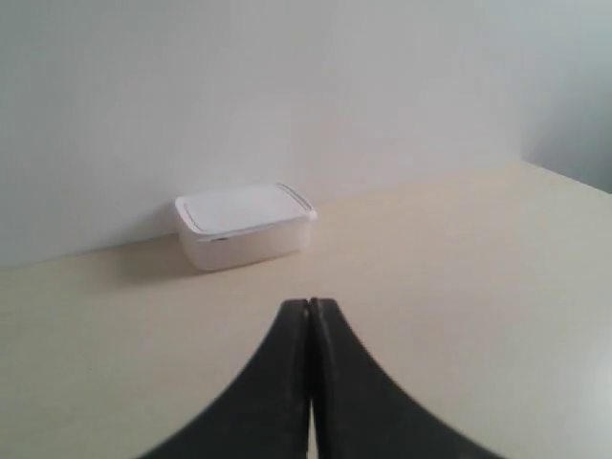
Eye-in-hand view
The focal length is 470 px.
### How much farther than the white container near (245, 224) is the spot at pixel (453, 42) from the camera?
About 174 mm

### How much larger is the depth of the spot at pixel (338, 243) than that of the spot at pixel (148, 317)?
About 169 mm

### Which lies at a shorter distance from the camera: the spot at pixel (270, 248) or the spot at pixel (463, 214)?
The spot at pixel (270, 248)

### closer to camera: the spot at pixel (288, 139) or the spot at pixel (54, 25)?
The spot at pixel (54, 25)

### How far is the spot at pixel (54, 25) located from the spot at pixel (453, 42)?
About 600 mm

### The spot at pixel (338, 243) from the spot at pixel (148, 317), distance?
About 295 mm

